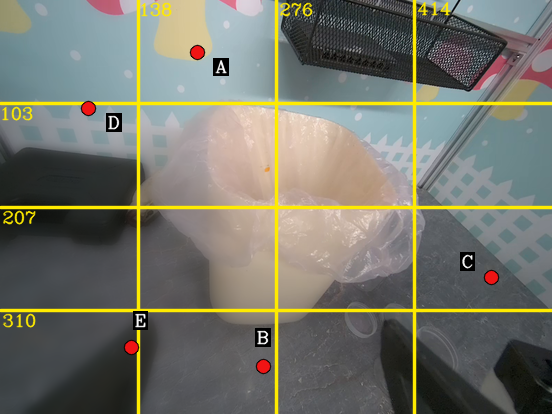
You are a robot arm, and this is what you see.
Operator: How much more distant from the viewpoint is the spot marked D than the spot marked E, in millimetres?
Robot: 370
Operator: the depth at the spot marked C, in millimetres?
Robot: 605
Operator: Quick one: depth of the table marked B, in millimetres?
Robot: 346
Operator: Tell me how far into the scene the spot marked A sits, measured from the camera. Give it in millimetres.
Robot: 445
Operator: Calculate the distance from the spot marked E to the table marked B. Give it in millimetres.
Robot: 321
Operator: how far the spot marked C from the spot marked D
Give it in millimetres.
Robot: 997
